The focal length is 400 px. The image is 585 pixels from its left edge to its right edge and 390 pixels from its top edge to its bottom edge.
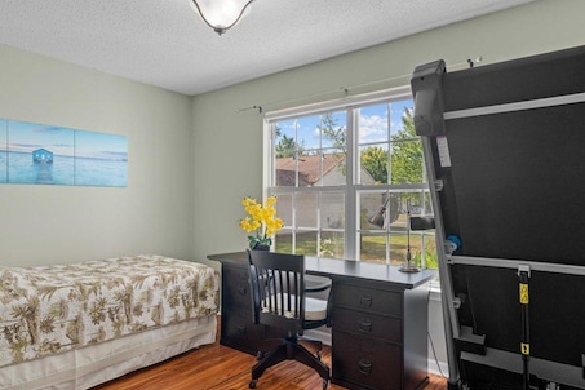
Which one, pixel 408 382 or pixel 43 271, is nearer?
pixel 408 382

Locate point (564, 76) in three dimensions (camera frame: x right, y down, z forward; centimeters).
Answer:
(93, -40, 142)

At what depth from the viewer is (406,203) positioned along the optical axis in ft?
9.81

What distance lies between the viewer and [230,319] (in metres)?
3.31

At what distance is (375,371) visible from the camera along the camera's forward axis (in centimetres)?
244

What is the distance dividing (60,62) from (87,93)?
32cm

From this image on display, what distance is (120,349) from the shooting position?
266 cm

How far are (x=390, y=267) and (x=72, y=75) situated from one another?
3139mm

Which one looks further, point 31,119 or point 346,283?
point 31,119

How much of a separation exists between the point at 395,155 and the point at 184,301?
198cm

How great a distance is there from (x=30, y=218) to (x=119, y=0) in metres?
1.92

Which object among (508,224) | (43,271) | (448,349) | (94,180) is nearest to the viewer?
(508,224)

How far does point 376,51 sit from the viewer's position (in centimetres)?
314

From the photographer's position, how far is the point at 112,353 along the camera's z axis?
8.58 feet

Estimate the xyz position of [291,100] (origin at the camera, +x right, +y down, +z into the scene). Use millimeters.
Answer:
(-16, -841, 3624)

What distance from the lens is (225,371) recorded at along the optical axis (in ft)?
9.20

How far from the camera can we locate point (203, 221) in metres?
4.34

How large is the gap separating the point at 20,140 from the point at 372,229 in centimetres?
291

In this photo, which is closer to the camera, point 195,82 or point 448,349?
point 448,349

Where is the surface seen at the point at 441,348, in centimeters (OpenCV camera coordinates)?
(103, 106, 275)

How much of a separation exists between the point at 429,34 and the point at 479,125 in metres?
1.55

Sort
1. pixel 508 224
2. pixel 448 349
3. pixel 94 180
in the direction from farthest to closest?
pixel 94 180, pixel 448 349, pixel 508 224

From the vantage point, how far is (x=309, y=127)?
3.63 meters
